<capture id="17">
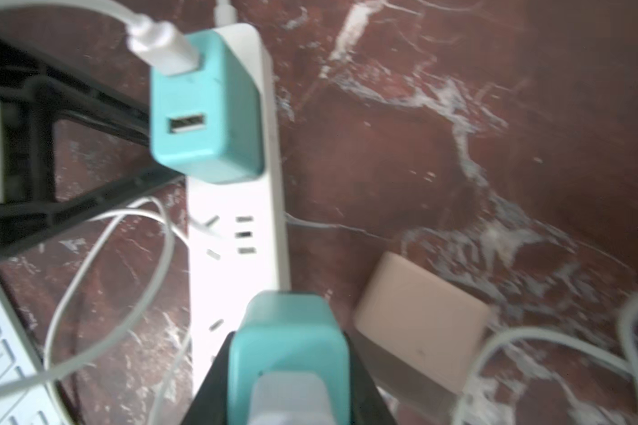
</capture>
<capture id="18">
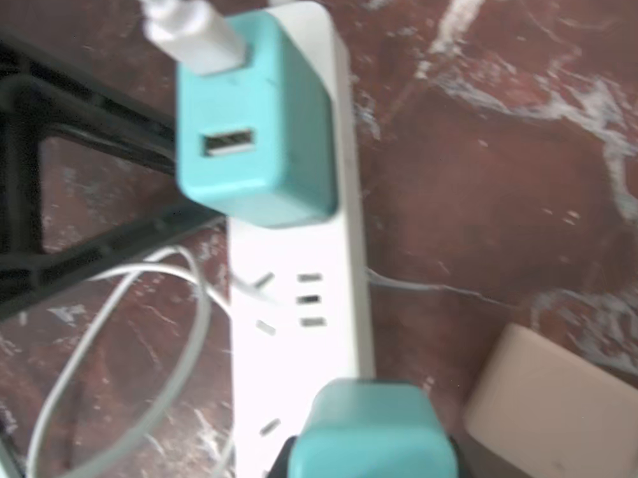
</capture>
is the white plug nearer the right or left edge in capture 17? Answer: left
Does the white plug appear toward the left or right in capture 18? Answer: left
